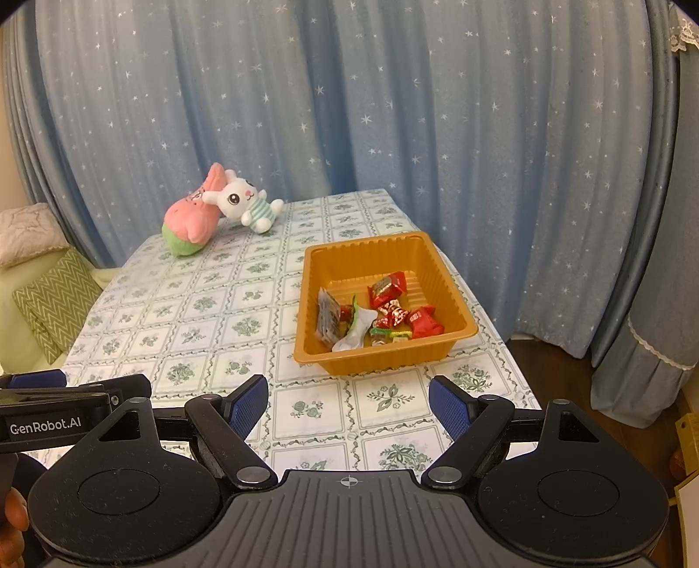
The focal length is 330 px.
To push the white bunny plush at (239, 200) off the farther of the photo's left and right edges, which side of it do I poke, right or left?
Left.
To push the white bunny plush at (239, 200) aside, should the gripper travel along the left or right part of the frame?
Left.
What sign is the pink plush at (190, 223)'s horizontal offset from centre if rightward counts as positive, positive or negative?
Negative.
